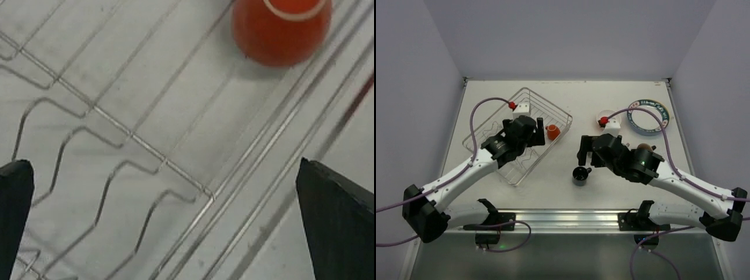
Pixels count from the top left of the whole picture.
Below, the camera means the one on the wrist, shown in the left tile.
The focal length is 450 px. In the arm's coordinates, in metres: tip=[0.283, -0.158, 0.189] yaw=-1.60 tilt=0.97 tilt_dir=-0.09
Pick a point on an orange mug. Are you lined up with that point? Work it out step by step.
Orange mug: at (280, 13)
Going straight down, the gripper lands at: (150, 184)
Error right in the image ≈ 0.070 m
Error up in the image ≈ 0.097 m
Image right, in the arm's axes = (cos(yaw), sin(yaw)) = (cos(-1.60), sin(-1.60)) = (-0.029, -1.000)
Image up, in the arm's axes = (-sin(yaw), cos(yaw)) = (1.000, -0.029)
Move = error right * image right + error up * image up = 0.070 * (-0.029, -1.000) + 0.097 * (1.000, -0.029) = (0.095, -0.073) m
Goal = tip + move = (0.283, -0.158) + (0.095, -0.073) = (0.378, -0.231) m
Distance to move = sqrt(0.095^2 + (-0.073)^2) = 0.120 m
Lined up (within 0.02 m)? 0.120 >= 0.02, so no
